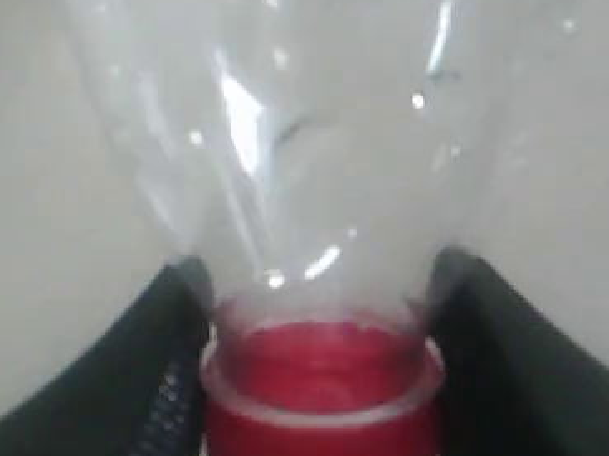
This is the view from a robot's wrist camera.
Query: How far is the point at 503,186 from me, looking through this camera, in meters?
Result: Approximately 0.184 meters.
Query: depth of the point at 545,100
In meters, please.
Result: Approximately 0.174 meters.
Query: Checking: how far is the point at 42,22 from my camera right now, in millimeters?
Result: Approximately 191 millimeters.
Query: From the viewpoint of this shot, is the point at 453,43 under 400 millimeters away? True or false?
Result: True.
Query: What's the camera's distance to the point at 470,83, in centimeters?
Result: Approximately 17.3 centimeters.
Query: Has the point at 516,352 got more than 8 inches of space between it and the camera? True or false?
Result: False.
